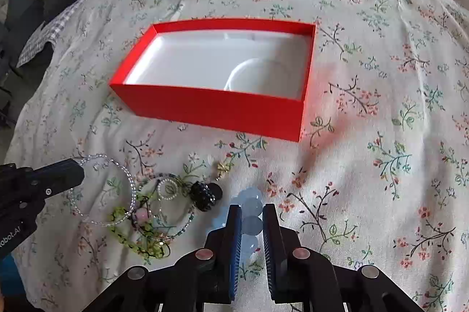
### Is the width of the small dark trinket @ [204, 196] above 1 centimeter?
yes

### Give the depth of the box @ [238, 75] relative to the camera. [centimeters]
18 centimeters

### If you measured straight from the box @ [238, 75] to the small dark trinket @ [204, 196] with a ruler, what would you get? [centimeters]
10 centimeters

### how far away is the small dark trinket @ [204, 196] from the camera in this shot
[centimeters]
17 centimeters

